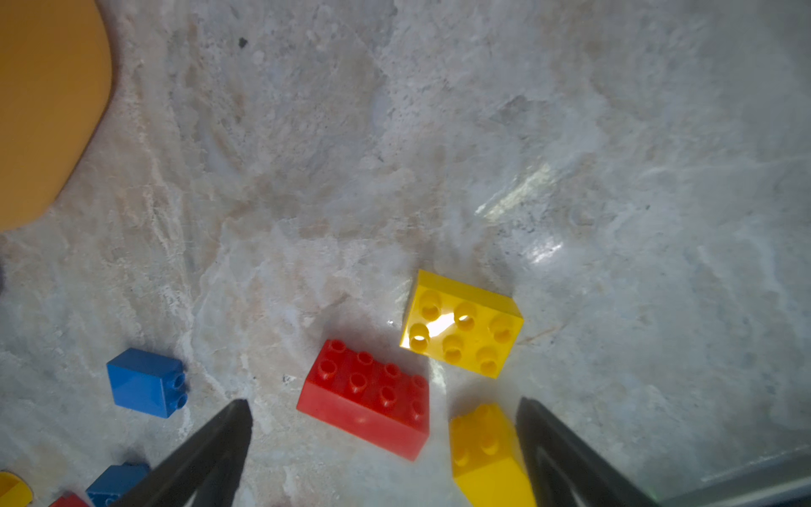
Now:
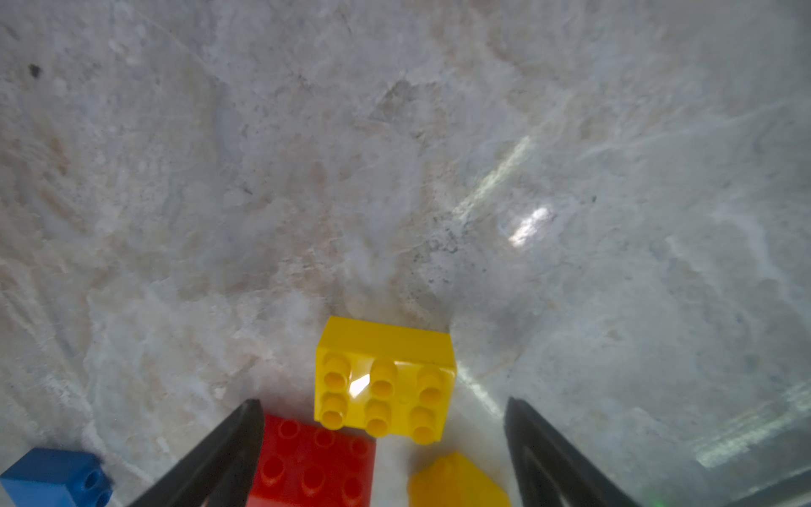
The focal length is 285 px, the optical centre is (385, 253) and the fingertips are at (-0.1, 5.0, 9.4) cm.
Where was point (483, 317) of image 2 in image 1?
[542, 289]
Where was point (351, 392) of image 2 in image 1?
[431, 329]
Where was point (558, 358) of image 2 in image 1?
[595, 333]
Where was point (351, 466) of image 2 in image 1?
[415, 393]
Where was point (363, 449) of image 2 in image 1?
[422, 385]
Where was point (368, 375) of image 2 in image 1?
[453, 313]
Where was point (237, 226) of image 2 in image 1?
[363, 185]
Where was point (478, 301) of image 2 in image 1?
[541, 274]
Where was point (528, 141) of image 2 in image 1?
[606, 155]
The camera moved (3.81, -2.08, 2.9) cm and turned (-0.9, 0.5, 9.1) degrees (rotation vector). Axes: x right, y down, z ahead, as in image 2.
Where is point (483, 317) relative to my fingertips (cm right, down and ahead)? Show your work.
Match in image 1: (542, 289)
Lens distortion: small
With the camera's turn undone = (542, 289) rotated by (0.9, -0.5, -9.1) degrees = (542, 259)
Parallax in x = 542 - 483 = 59 px
Pixels from centre = 542 - 385 = 157 px
Depth = (focal length · move right - pixels from centre · move ahead) / parallax = (285 · 3.81 - 157 · 2.9) / 59 = (1085.85 - 455.3) / 59 = 630.55 / 59 = 10.7 cm
Right of the camera = (x - centre x) · depth / focal length = (483 - 385) · 10.7 / 285 = 3.7 cm
Down from the camera = (y - centre y) · depth / focal length = (317 - 253) · 10.7 / 285 = 2.4 cm
From the fingertips = (right, down, depth) - fingertips = (3.7, 2.4, 10.7) - (-0.1, 5.0, 9.4) = (3.8, -2.6, 1.3) cm
Would the fingertips close on that exact spot? no
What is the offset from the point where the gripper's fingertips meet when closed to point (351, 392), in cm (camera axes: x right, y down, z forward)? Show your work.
Match in image 1: (431, 329)
Lens distortion: small
With the camera's turn undone = (431, 329) rotated by (0.9, -0.5, -9.1) degrees = (439, 316)
Parallax in x = 439 - 351 = 88 px
Pixels from centre = 439 - 385 = 54 px
Depth = (focal length · move right - pixels from centre · move ahead) / parallax = (285 · 3.81 - 54 · 2.9) / 88 = (1085.85 - 156.6) / 88 = 929.25 / 88 = 10.6 cm
Right of the camera ≈ -1.3 cm
Down from the camera ≈ 4.9 cm
From the fingertips = (right, down, depth) - fingertips = (-1.3, 4.9, 10.6) - (-0.1, 5.0, 9.4) = (-1.2, -0.1, 1.2) cm
Would the fingertips close on that exact spot? maybe
